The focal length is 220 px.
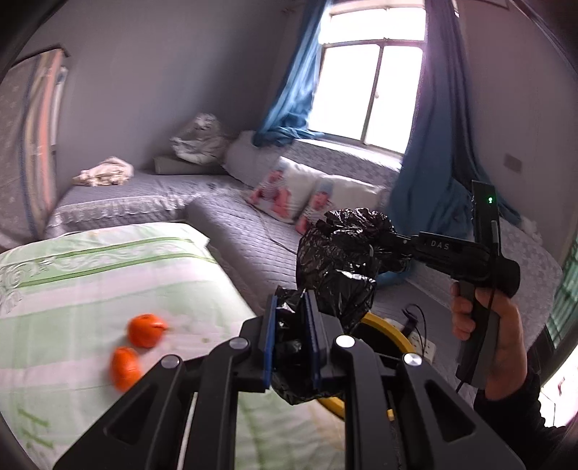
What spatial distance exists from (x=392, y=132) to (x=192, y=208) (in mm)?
1534

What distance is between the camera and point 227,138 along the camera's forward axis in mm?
2030

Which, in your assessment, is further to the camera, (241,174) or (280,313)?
(241,174)

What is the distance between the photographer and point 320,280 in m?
0.145

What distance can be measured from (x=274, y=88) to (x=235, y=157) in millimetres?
1020

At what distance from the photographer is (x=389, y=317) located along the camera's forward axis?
0.651 metres

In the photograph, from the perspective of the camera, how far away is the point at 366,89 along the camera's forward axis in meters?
1.472

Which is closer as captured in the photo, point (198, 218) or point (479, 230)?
point (479, 230)

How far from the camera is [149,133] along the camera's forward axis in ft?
5.357

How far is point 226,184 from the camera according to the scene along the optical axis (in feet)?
5.554

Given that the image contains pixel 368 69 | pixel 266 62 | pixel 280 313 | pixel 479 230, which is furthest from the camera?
pixel 266 62

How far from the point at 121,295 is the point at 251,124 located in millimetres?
2474

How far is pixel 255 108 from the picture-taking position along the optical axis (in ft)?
7.249

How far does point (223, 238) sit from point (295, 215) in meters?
0.470

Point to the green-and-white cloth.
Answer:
(90, 289)

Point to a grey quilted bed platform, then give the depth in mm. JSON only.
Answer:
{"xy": [253, 231], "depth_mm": 996}

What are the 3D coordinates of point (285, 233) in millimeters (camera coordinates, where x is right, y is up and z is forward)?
(-21, 63, 1100)

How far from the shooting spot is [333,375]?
6.4 cm

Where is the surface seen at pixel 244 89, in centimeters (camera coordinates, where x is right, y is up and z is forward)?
(-50.9, 175.6, 200.5)

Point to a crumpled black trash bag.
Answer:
(336, 260)
